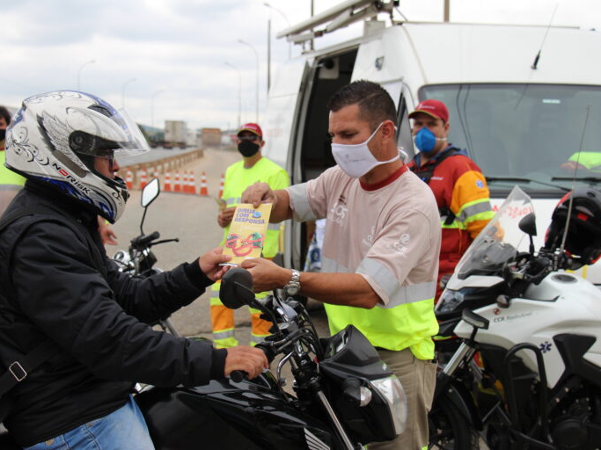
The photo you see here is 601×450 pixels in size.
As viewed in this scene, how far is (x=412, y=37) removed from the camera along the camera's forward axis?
4.78 metres

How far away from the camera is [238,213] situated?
7.99 feet

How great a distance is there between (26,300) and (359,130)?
1.43 meters

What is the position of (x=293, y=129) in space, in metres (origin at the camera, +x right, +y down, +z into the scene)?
(-0.08, -1.09, 6.30)

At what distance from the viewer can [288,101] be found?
6609 millimetres

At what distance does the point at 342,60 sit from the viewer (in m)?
6.95

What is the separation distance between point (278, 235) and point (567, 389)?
345 centimetres

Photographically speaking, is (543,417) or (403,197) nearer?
(403,197)

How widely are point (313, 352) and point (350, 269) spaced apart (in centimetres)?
60

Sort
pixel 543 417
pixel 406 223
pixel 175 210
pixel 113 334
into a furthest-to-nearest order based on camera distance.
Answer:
pixel 175 210 > pixel 543 417 > pixel 406 223 > pixel 113 334

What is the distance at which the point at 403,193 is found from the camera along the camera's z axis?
228cm

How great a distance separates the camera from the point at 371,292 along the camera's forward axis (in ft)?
6.85

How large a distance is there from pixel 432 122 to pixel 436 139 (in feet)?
0.43

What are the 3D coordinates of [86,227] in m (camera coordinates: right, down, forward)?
(-0.75, 0.01, 1.93)

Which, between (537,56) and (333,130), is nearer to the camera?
(333,130)

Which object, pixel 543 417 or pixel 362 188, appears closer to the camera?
pixel 362 188

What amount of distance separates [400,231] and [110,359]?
115 centimetres

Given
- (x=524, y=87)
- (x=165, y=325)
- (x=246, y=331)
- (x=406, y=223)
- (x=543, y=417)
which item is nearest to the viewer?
(x=406, y=223)

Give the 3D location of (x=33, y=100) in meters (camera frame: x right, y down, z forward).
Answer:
(-0.91, -0.42, 1.86)

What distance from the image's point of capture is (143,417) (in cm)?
188

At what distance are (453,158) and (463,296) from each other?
3.93 feet

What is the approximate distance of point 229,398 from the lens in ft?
6.12

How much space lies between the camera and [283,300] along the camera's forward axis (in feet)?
6.87
